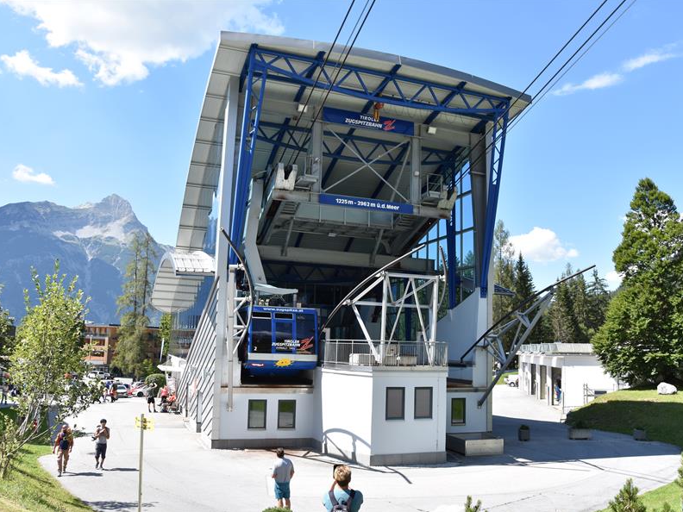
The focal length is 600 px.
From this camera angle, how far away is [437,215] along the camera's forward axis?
30315 millimetres

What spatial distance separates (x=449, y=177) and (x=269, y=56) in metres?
13.6

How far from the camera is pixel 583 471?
20.6 meters

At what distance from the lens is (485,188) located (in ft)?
107

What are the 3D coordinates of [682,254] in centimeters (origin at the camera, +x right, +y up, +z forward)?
(2257, 9, 3924)

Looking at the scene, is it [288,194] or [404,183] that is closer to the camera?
[288,194]

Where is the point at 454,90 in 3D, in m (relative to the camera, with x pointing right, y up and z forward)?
(5.58, 8.12, 29.45)

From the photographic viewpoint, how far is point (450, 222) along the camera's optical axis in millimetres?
35013

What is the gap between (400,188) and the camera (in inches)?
1466

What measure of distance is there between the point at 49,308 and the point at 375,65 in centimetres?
1804

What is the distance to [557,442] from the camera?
2753 cm

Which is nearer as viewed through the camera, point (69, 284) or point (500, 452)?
point (69, 284)

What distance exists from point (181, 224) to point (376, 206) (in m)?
20.5

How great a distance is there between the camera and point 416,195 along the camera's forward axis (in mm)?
29952

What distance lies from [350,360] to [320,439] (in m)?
3.67

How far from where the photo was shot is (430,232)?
3741cm

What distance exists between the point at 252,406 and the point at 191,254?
11.9 m

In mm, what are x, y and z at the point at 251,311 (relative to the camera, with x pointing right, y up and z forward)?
(-3651, -2254, 24469)

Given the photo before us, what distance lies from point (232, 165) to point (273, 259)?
39.2 ft

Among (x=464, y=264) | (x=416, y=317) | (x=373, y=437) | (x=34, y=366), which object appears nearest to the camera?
(x=34, y=366)

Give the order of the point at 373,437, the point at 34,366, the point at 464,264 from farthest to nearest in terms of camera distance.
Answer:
the point at 464,264 → the point at 373,437 → the point at 34,366

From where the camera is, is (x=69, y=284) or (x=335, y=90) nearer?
(x=69, y=284)

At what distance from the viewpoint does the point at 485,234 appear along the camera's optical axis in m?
31.5
